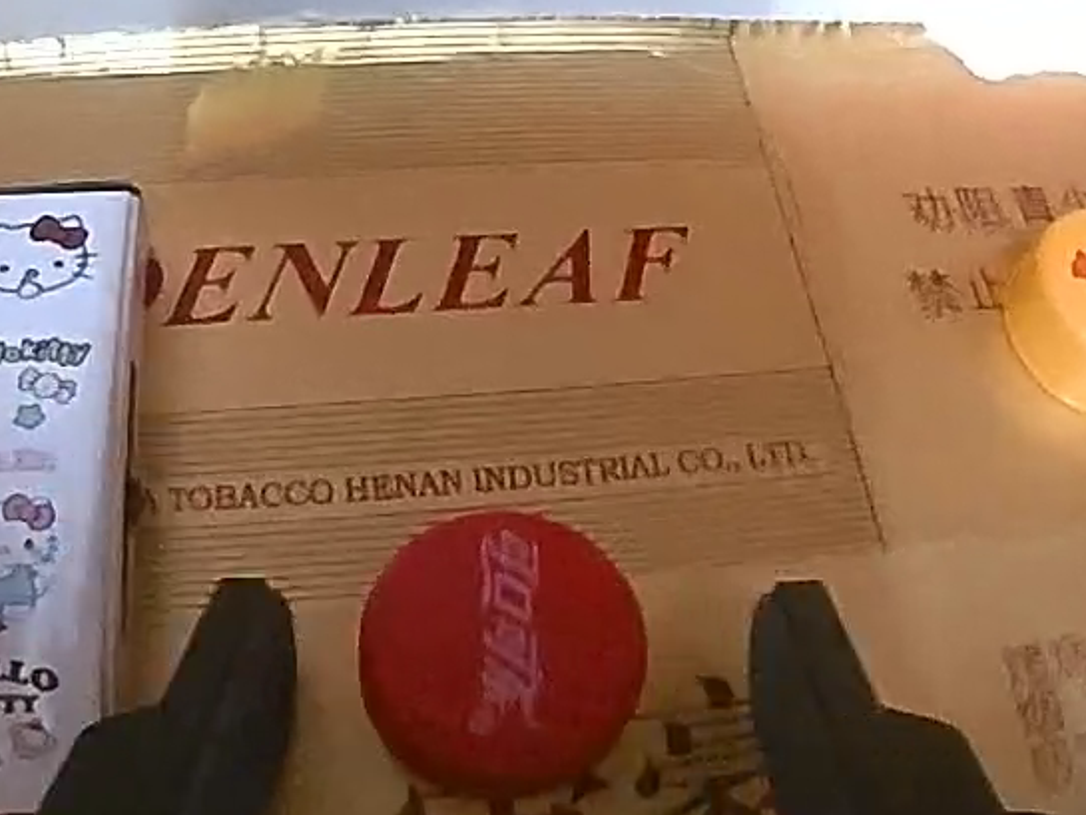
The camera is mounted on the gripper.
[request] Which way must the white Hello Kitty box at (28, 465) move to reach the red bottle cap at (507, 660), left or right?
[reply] right
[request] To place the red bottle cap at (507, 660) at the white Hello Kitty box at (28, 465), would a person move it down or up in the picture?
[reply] up
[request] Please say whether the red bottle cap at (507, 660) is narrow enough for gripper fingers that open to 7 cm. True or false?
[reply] true
